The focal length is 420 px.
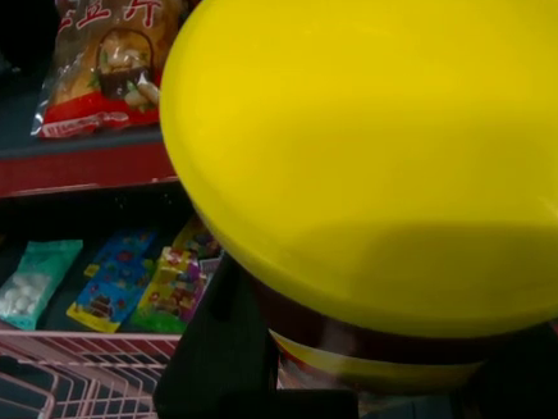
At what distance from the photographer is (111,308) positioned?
2.605ft

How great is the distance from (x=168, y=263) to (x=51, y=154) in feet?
1.31

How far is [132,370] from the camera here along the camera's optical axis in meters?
0.62

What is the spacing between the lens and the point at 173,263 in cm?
82.4

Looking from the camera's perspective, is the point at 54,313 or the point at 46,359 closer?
the point at 46,359

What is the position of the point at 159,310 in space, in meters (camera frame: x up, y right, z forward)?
(-0.181, -0.208, 0.761)

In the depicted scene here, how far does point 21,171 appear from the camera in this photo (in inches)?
18.93

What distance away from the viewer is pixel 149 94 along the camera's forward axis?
431 millimetres

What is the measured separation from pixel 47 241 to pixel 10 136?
540mm

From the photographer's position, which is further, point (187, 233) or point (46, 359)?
point (187, 233)

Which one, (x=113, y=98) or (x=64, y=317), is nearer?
(x=113, y=98)

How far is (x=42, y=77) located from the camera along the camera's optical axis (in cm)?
60.5

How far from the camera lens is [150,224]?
91.8 cm

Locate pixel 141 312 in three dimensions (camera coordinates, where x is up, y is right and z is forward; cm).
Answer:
(-18.4, -24.1, 77.0)

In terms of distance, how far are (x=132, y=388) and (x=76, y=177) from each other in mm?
389

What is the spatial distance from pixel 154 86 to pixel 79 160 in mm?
111

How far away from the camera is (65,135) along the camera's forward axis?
0.47m
